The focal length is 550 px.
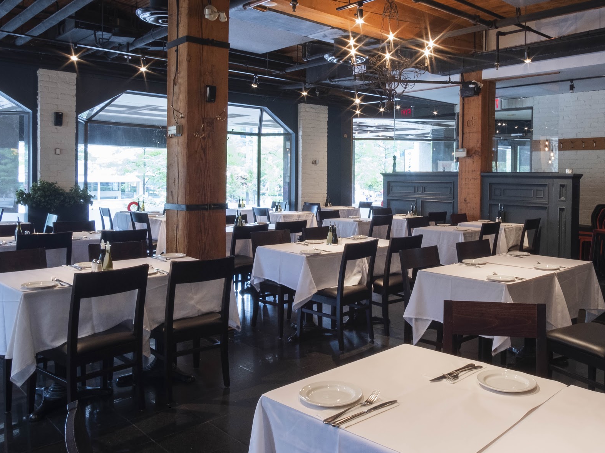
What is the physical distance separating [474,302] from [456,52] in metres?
7.39

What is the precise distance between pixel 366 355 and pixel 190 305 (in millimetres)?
1543

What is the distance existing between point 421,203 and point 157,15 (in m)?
6.26

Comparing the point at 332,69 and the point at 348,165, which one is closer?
the point at 332,69

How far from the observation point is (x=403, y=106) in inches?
481

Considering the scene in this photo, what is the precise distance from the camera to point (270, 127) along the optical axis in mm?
13763

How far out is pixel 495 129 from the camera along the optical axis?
9875 mm

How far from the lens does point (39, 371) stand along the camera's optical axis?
3800 mm

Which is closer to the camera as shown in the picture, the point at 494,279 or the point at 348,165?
the point at 494,279

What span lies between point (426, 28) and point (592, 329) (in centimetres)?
609

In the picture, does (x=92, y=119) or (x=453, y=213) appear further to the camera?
(x=92, y=119)

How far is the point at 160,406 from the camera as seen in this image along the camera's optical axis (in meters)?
3.81

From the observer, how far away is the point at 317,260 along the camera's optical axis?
4.93 meters

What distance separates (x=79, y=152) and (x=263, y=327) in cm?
708

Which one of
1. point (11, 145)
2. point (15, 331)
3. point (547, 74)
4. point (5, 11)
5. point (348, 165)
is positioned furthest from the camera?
point (348, 165)

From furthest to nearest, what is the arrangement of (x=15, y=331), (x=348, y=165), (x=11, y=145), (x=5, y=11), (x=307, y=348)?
(x=348, y=165), (x=11, y=145), (x=5, y=11), (x=307, y=348), (x=15, y=331)

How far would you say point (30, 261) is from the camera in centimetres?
457

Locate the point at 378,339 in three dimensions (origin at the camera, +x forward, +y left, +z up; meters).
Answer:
(5.06, -0.71, -1.04)

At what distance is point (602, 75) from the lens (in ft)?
29.0

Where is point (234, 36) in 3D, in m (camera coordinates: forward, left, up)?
(8.11, 0.98, 2.80)

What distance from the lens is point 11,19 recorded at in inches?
307

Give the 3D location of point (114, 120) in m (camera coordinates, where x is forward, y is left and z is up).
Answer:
(11.49, 3.72, 2.15)

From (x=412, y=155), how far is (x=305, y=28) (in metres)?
4.91
